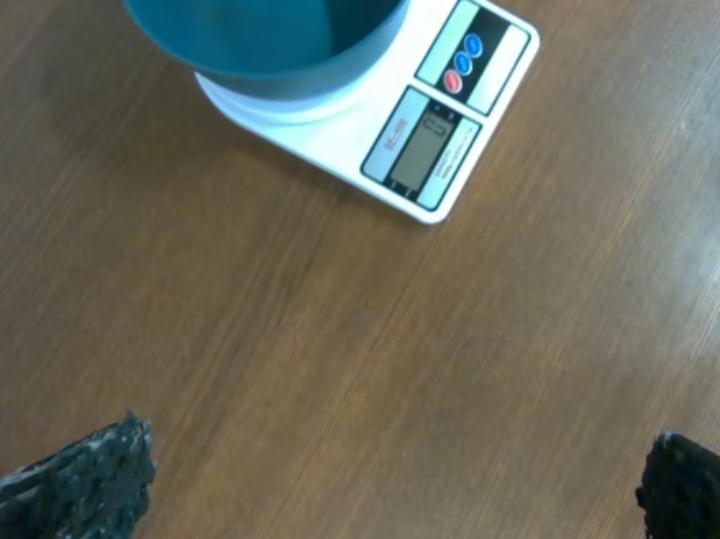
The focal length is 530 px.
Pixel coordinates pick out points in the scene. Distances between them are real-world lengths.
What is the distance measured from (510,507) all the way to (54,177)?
0.377 metres

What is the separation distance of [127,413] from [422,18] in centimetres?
32.2

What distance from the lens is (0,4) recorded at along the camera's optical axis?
42.3 cm

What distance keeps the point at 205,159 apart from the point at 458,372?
22.4 centimetres

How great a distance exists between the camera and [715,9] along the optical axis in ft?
1.144

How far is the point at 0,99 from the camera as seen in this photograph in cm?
40.8

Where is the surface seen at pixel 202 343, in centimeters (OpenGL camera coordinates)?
(-10.1, -4.8, -35.6)

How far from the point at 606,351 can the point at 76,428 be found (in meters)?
0.342

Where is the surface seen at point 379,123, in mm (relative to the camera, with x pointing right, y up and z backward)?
(13, 94, -343)

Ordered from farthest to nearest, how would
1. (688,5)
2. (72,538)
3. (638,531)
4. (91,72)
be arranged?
(91,72) > (688,5) > (638,531) > (72,538)

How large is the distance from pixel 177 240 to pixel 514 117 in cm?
24.2

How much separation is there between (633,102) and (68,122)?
397mm

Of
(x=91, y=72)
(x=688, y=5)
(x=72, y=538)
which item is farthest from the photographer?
(x=91, y=72)

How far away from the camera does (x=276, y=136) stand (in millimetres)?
350

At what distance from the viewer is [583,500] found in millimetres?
309

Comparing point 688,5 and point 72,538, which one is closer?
point 72,538

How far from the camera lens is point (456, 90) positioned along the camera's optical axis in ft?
1.129

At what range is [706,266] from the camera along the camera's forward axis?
32.1 centimetres

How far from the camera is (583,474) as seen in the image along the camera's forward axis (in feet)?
1.021

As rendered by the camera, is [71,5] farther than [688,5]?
Yes

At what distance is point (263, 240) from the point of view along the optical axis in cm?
36.3

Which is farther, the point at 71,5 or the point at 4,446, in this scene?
the point at 71,5

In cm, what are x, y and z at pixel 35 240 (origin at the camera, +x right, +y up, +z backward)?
(-22.2, 2.0, -38.5)
